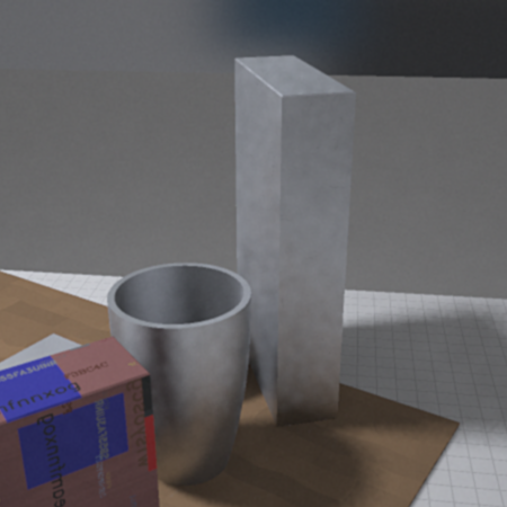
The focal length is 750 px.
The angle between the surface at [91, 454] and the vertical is 0 deg.
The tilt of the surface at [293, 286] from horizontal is 90 deg.
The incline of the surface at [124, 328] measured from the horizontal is 89 deg.
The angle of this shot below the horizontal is 24 deg.
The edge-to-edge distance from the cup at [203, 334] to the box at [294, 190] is 2.3 cm.
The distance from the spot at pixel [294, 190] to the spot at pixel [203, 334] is 9.5 cm.
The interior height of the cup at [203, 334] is 10.3 cm.
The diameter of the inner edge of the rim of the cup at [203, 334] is 6.9 cm.
